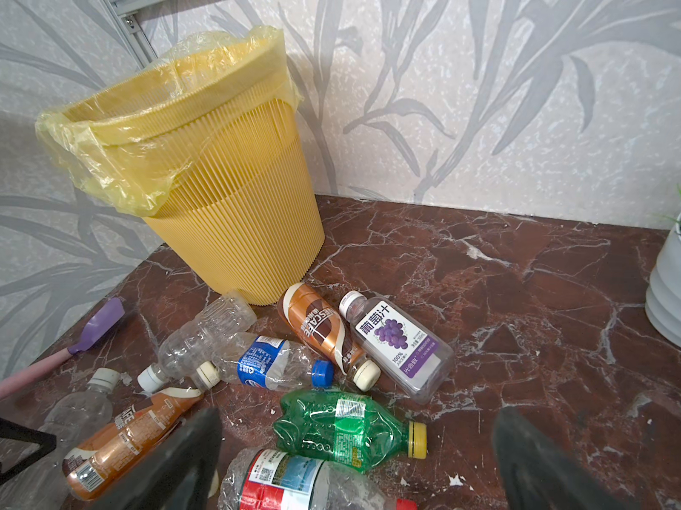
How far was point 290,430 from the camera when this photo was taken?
302mm

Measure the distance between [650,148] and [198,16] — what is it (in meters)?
0.766

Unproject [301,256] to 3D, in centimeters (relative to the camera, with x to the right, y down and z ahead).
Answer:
(-6.6, 0.3, 49.6)

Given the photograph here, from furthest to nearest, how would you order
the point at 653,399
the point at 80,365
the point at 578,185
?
1. the point at 80,365
2. the point at 578,185
3. the point at 653,399

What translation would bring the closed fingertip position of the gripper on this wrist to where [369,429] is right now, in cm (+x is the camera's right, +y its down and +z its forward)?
(2.7, 11.8, 20.1)

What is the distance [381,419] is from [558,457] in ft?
0.843

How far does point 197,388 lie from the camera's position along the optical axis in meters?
0.397

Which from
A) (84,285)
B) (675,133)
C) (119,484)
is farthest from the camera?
(84,285)

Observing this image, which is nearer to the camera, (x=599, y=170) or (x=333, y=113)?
(x=599, y=170)

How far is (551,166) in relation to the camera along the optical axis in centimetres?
43.7

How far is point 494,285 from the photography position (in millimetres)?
403

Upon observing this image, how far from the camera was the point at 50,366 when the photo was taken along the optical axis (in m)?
0.501

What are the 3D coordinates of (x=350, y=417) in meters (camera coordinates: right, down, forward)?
(0.011, 0.160, 0.300)

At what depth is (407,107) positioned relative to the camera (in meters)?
0.486

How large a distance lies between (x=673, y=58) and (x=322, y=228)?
503 millimetres

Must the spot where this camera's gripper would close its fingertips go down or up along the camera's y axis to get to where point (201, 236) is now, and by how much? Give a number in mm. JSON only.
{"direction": "up", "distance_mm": 73}

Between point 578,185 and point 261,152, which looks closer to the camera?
point 261,152

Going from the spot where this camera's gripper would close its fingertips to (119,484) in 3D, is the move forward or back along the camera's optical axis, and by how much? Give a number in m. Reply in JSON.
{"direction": "back", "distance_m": 0.029}

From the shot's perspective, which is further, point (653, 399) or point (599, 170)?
point (599, 170)

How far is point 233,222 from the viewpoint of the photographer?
14.50 inches

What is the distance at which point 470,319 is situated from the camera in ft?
1.243

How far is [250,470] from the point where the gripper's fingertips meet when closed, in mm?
234

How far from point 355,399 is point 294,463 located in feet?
0.258

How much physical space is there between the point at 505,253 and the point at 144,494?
480 mm

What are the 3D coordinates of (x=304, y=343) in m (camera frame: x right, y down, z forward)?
(-0.048, 0.111, 0.387)

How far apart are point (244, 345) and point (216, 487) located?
14.4cm

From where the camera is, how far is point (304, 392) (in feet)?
1.062
